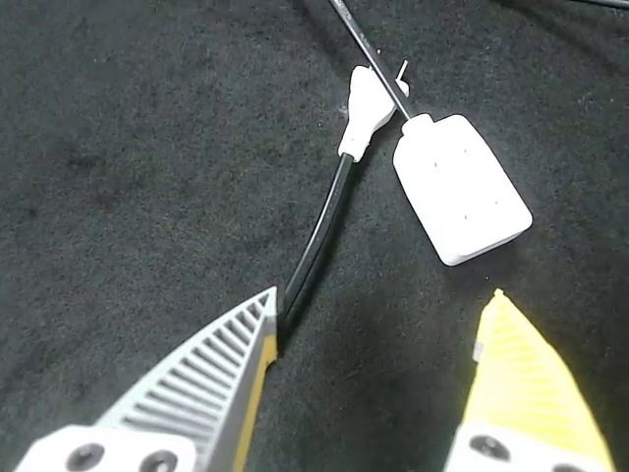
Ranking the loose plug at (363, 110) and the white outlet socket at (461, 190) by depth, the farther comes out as the loose plug.
